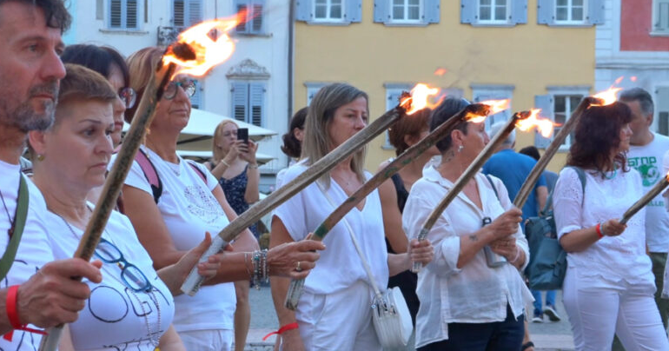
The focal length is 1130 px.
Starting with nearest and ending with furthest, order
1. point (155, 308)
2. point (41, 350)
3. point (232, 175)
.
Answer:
point (41, 350), point (155, 308), point (232, 175)

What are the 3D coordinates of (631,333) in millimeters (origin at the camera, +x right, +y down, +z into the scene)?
(1645, 875, 6349)

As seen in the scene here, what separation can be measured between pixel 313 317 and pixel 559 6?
2752 cm

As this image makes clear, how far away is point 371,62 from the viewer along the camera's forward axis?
30830 millimetres

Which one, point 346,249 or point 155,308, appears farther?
point 346,249

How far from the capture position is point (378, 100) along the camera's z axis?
30263mm

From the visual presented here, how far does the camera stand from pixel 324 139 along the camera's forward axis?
5426 millimetres

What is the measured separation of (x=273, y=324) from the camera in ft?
42.6

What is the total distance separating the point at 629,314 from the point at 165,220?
10.4 ft

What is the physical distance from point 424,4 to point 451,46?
136 cm

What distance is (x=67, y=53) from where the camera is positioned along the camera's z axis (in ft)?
12.9

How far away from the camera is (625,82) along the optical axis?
3149 centimetres

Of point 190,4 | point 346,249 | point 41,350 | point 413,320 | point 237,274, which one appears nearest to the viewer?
point 41,350

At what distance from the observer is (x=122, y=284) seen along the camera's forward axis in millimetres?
3177

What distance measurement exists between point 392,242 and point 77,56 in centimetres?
275

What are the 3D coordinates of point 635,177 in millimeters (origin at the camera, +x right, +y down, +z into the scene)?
(1761, 13, 6711)

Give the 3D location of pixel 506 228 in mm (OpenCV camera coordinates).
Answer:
(841, 261, 5570)

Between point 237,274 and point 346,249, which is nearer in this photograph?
point 237,274

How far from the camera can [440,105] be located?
6207 mm

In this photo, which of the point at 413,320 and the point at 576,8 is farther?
the point at 576,8

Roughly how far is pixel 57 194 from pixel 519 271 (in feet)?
10.9

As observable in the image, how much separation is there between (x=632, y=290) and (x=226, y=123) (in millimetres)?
4707

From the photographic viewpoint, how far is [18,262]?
102 inches
